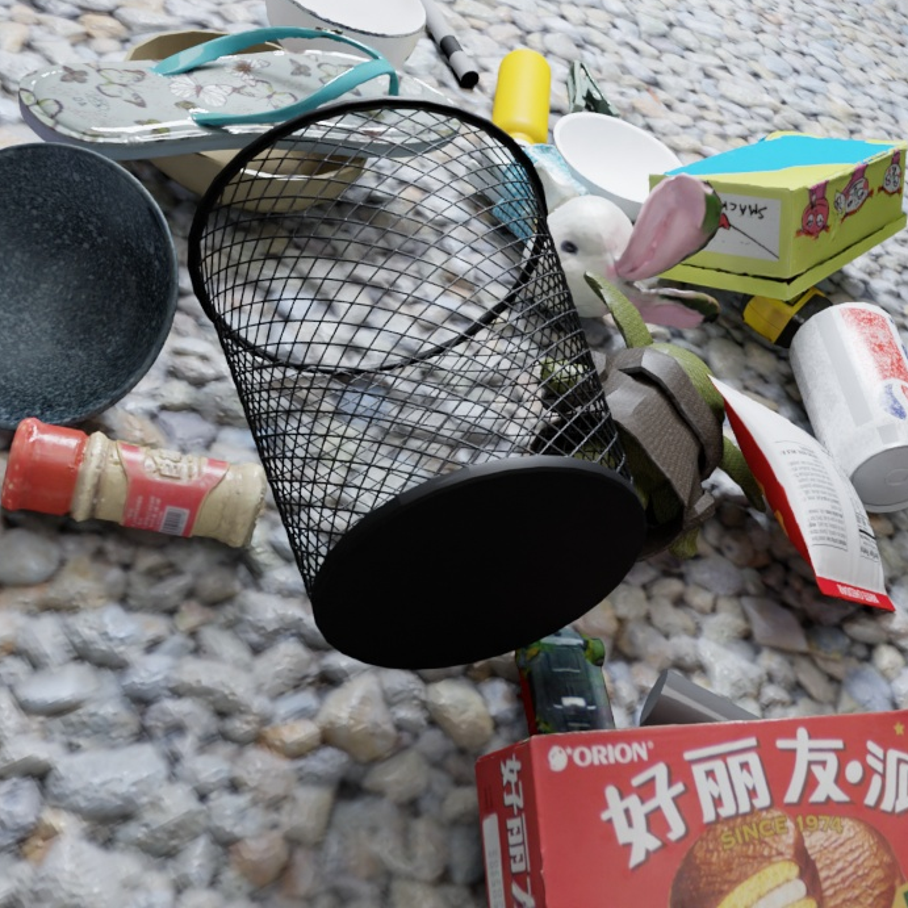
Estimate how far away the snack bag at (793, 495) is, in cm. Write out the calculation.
Opposite edges: (750, 398), (880, 609)
True size: about 14.7 cm
Size in the image = sqrt((880 - 750)^2 + (609 - 398)^2) = 248 px
Focal length: about 1210 px
Depth = focal length * true size / size in the image = 1210 * 14.7 / 248 = 71.7 cm
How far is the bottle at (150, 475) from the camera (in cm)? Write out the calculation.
Opposite edges: (8, 458), (263, 508)
True size: about 11.9 cm
Size in the image = sqrt((263 - 8)^2 + (508 - 458)^2) = 260 px
Depth = focal length * true size / size in the image = 1210 * 11.9 / 260 = 55.4 cm
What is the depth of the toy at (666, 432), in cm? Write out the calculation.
Opposite edges: (611, 281), (679, 557)
True size: about 16.2 cm
Size in the image = sqrt((679 - 611)^2 + (557 - 281)^2) = 284 px
Depth = focal length * true size / size in the image = 1210 * 16.2 / 284 = 69.0 cm
